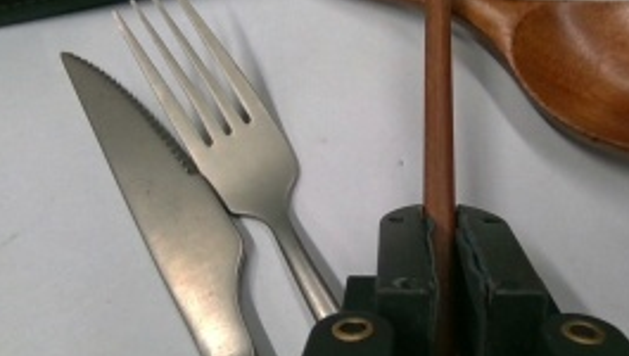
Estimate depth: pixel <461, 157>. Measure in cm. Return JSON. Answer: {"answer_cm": 12.4}
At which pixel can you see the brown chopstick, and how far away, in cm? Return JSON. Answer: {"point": [435, 67], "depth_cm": 11.6}
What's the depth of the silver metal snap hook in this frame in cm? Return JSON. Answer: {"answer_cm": null}
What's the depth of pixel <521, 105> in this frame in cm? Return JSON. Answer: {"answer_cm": 12.6}
